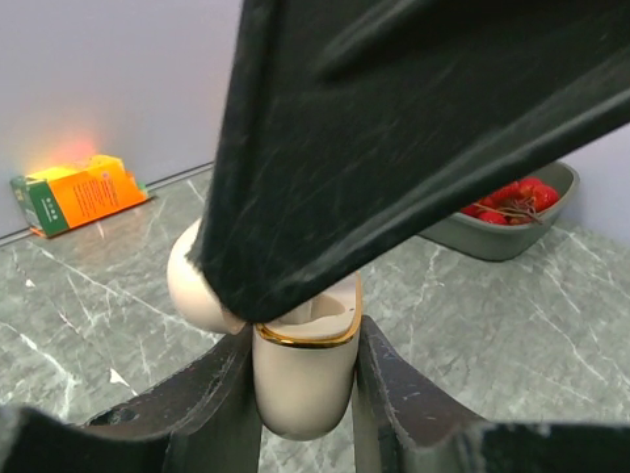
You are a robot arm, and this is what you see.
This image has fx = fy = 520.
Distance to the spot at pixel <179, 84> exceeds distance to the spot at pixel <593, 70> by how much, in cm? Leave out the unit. 72.8
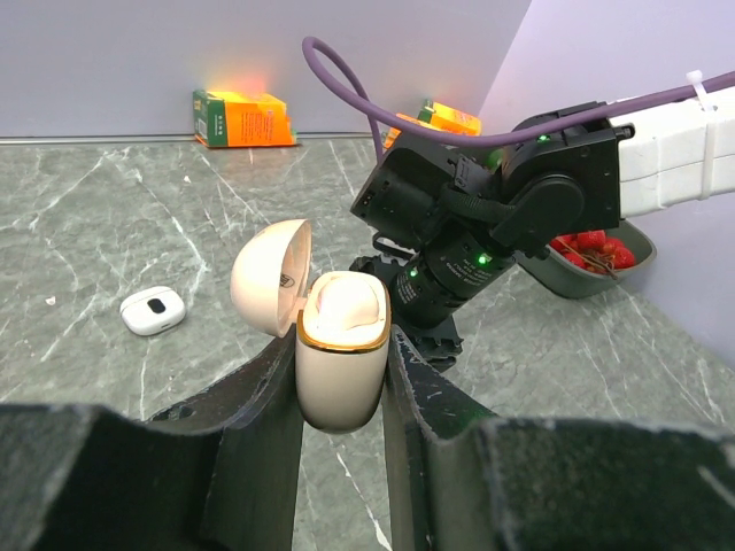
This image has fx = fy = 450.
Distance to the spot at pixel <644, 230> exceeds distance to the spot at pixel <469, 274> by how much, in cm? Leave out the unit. 43.1
